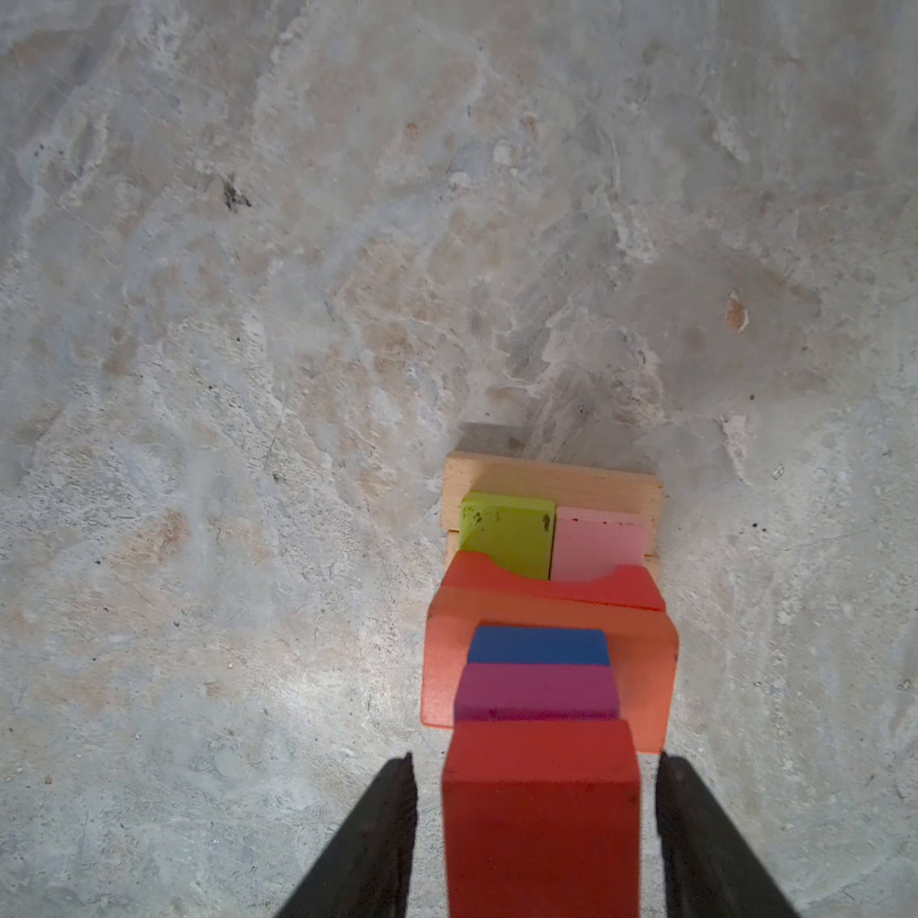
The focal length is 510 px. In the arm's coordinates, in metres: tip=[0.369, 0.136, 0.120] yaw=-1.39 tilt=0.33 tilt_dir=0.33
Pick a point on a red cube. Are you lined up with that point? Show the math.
Red cube: pixel (542, 803)
Spot straight below the gripper: (528, 791)
Error right in the image: about 0.004 m
Error up in the image: about 0.009 m (measured parallel to the ground, though from here the point appears below the landing spot)
Image right, in the arm's axes = (cos(yaw), sin(yaw)) = (cos(-1.39), sin(-1.39)) = (0.180, -0.984)
Image up, in the arm's axes = (-sin(yaw), cos(yaw)) = (0.984, 0.180)
Move = error right * image right + error up * image up = 0.004 * (0.180, -0.984) + 0.009 * (0.984, 0.180) = (0.010, -0.002) m
Goal = tip + move = (0.369, 0.136) + (0.010, -0.002) = (0.379, 0.134) m
Length of the move = sqrt(0.010^2 + (-0.002)^2) = 0.010 m
Lined up (within 0.02 m)? 0.010 < 0.02, so yes
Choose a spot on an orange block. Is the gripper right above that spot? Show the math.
Orange block: pixel (644, 677)
Spot straight below the gripper: (528, 791)
Error right in the image: about 0.027 m
Error up in the image: about 0.006 m
Image right, in the arm's axes = (cos(yaw), sin(yaw)) = (cos(-1.39), sin(-1.39)) = (0.180, -0.984)
Image up, in the arm's axes = (-sin(yaw), cos(yaw)) = (0.984, 0.180)
Move = error right * image right + error up * image up = 0.027 * (0.180, -0.984) + 0.006 * (0.984, 0.180) = (0.011, -0.025) m
Goal = tip + move = (0.369, 0.136) + (0.011, -0.025) = (0.380, 0.111) m
Length of the move = sqrt(0.011^2 + (-0.025)^2) = 0.027 m
Lined up (within 0.02 m)? 0.027 >= 0.02, so no
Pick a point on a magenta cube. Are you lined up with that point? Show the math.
Magenta cube: pixel (535, 690)
Spot straight below the gripper: (528, 791)
Error right in the image: about 0.002 m
Error up in the image: about 0.016 m
Image right, in the arm's axes = (cos(yaw), sin(yaw)) = (cos(-1.39), sin(-1.39)) = (0.180, -0.984)
Image up, in the arm's axes = (-sin(yaw), cos(yaw)) = (0.984, 0.180)
Move = error right * image right + error up * image up = 0.002 * (0.180, -0.984) + 0.016 * (0.984, 0.180) = (0.016, 0.001) m
Goal = tip + move = (0.369, 0.136) + (0.016, 0.001) = (0.385, 0.137) m
Length of the move = sqrt(0.016^2 + 0.001^2) = 0.016 m
Lined up (within 0.02 m)? 0.016 < 0.02, so yes
